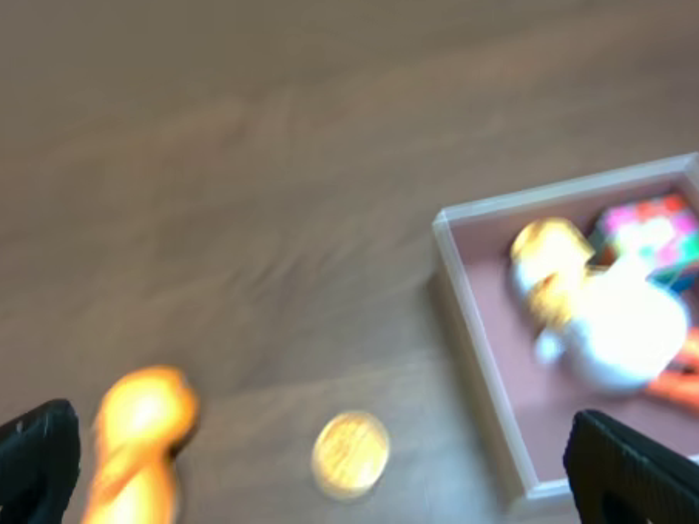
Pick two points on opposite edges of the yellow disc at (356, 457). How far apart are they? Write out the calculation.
True size ≈ 5.0 cm
Opposite edges: (319, 439), (382, 471)
Size in pixels = √((382 − 319)² + (471 − 439)²) = 71 px
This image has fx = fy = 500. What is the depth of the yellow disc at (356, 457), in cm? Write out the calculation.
Depth = focal length × true size ÷ size in pixels = 500 × 5.0 ÷ 71 = 35.2 cm
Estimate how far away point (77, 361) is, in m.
0.459
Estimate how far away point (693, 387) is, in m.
0.336
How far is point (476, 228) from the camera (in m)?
0.378
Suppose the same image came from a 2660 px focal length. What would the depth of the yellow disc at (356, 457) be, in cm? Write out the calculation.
Depth = focal length × true size ÷ size in pixels = 2660 × 5.0 ÷ 71 = 187.3 cm
